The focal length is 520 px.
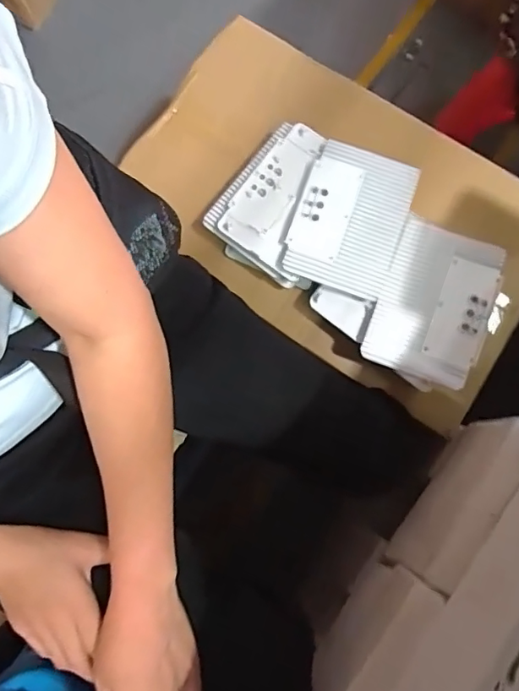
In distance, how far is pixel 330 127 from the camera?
2.619 ft

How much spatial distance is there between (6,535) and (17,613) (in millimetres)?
65

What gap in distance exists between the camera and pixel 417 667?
0.510m

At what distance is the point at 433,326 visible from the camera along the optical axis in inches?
25.42

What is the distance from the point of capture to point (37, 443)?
0.475 metres

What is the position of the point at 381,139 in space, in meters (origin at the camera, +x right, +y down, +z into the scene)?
(0.185, -0.312, 0.788)

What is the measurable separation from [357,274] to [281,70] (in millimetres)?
371

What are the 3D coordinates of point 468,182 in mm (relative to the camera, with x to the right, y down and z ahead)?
(309, -241, 769)

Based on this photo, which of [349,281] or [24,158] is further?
[349,281]

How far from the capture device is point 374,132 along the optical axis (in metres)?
0.790

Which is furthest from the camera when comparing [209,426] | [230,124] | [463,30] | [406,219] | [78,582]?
[463,30]

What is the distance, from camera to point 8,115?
225mm

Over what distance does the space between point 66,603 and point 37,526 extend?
68mm

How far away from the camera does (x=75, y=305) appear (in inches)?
12.56

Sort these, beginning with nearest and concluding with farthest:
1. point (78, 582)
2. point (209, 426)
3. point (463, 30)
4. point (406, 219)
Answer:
1. point (78, 582)
2. point (209, 426)
3. point (406, 219)
4. point (463, 30)

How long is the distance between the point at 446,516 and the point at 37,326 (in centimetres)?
44.4

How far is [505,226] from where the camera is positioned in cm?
76.1

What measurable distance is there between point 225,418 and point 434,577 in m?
0.272

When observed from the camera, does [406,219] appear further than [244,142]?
No

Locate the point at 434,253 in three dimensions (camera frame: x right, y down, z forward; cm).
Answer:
(21.9, -11.6, 64.9)

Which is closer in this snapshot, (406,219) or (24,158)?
(24,158)

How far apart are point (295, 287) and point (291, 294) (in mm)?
11

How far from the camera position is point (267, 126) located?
0.799 m
